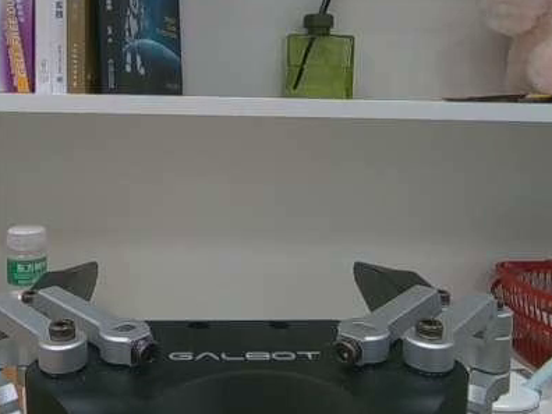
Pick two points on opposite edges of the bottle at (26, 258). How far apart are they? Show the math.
Real size ≈ 3.9 cm
Endpoints: (6, 258), (45, 258)
Size in the image = 45 - 6 = 39 px
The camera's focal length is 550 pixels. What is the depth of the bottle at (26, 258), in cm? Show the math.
Distance = focal length × real size / size in the image = 550 × 3.9 / 39 = 55.0 cm
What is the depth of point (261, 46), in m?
0.763
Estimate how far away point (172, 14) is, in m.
0.717
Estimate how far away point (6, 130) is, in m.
0.761
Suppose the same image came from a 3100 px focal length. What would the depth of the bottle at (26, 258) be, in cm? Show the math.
Distance = focal length × real size / size in the image = 3100 × 3.9 / 39 = 310.0 cm
